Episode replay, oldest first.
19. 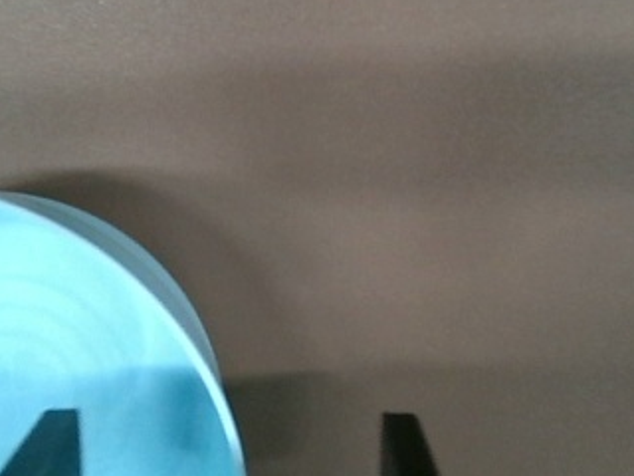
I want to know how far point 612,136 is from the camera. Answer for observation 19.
Its depth is about 17.1 centimeters.
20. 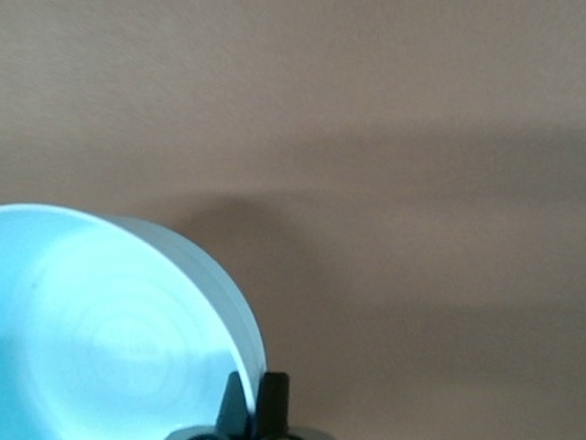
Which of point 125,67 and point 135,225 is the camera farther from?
Point 125,67, it's more distant.
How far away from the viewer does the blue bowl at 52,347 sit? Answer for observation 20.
Close to 19.0 centimeters.
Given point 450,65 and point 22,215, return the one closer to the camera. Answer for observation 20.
I'd say point 22,215.
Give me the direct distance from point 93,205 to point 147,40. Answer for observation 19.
Roughly 3.9 centimeters in a straight line.
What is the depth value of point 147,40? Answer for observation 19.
Roughly 16.4 centimeters from the viewpoint.
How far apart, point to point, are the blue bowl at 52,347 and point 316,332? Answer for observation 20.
The distance is about 10.4 centimeters.
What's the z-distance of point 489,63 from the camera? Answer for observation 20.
Point 489,63 sits about 21.1 centimeters away.
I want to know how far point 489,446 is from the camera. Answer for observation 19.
Roughly 19.0 centimeters.
